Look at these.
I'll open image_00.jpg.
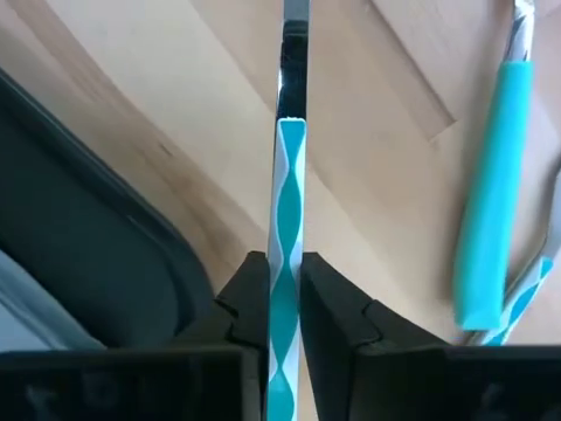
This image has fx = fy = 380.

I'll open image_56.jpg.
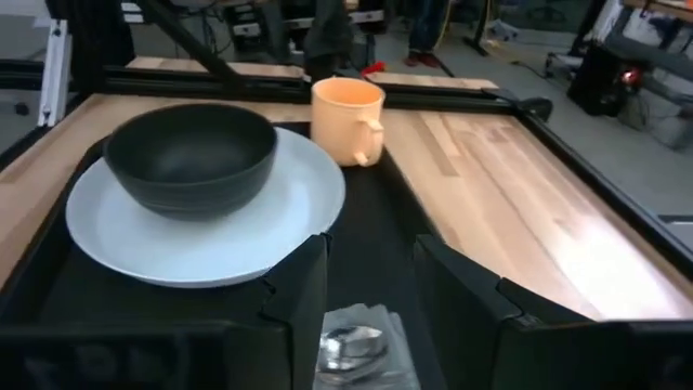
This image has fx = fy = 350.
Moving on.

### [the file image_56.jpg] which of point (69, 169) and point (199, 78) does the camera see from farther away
Point (199, 78) is deeper.

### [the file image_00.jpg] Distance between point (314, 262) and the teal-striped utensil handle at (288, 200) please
Just about 1.7 cm.

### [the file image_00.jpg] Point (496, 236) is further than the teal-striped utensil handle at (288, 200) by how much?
Around 6.6 cm, I think.

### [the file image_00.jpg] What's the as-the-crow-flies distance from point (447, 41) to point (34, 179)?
Straight line: 17.9 cm.

